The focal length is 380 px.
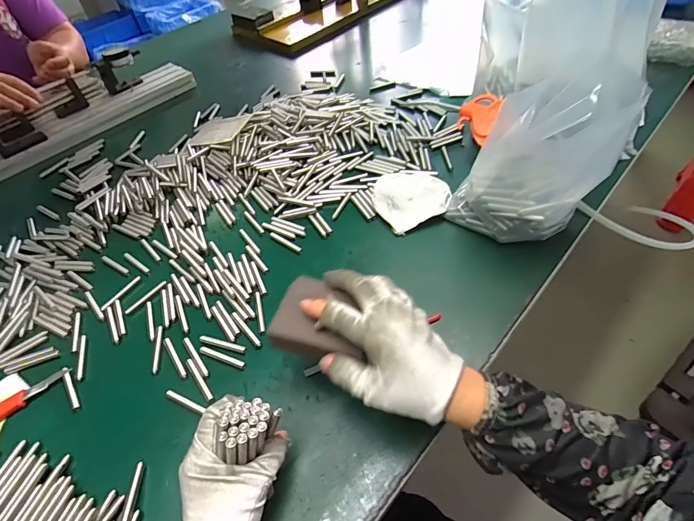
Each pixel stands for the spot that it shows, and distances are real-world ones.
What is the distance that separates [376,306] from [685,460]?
23.7cm

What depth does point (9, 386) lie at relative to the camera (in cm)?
42.3

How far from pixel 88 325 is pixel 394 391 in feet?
1.312

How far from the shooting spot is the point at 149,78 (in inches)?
34.24

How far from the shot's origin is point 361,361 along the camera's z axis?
0.304m

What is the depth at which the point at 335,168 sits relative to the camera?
0.618 metres

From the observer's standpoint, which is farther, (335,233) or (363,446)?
(335,233)

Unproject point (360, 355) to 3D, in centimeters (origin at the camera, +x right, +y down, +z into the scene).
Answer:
(1.0, 7.6, 30.4)

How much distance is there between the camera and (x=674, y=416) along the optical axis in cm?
95.5

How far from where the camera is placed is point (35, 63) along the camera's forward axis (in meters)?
0.815

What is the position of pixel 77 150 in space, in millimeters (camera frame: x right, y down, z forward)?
(-530, -216, 743)

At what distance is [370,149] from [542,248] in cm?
32.1

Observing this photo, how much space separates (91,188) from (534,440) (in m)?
0.730

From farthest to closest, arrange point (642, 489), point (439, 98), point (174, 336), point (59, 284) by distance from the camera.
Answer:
1. point (439, 98)
2. point (59, 284)
3. point (174, 336)
4. point (642, 489)

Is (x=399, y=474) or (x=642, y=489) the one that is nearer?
(x=642, y=489)

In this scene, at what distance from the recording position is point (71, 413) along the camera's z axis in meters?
0.393

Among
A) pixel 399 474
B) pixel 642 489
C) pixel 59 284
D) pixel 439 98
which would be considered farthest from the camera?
pixel 439 98

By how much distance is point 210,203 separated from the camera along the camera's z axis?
1.953 ft

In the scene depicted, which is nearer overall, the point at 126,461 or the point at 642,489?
the point at 642,489

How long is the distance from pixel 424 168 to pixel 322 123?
0.215 metres

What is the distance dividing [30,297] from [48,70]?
0.589m

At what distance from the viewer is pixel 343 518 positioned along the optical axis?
0.311 meters

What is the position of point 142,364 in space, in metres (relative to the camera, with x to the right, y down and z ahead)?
(-0.228, 0.116, 0.422)
